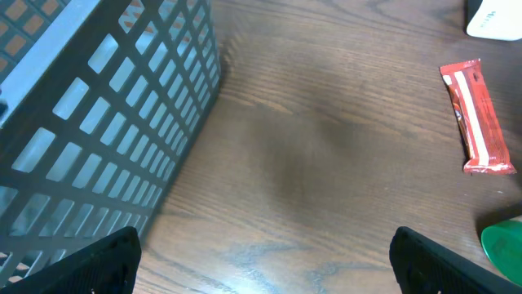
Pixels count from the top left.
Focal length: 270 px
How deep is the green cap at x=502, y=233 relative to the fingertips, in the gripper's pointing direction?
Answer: Around 6.3 in to go.
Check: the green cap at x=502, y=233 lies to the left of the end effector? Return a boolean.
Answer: False
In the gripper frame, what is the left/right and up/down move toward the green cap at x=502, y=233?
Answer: It's 10.9 in to the right and 6.0 in down in the gripper's frame.
